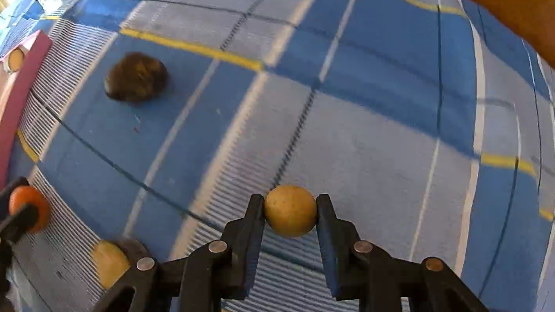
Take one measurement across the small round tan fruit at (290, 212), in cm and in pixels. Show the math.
Physical size ≈ 2.6 cm
Edges: (290, 184), (290, 238)
Size in pixels = 238 - 184 = 54 px
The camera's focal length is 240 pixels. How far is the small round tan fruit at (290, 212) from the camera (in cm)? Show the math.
Depth = focal length × physical size / size in pixels = 240 × 2.6 / 54 = 11.6 cm
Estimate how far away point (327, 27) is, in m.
0.180
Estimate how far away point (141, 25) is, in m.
0.185
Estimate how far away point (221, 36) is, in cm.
17.6
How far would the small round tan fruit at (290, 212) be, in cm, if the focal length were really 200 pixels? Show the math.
Depth = focal length × physical size / size in pixels = 200 × 2.6 / 54 = 9.6 cm
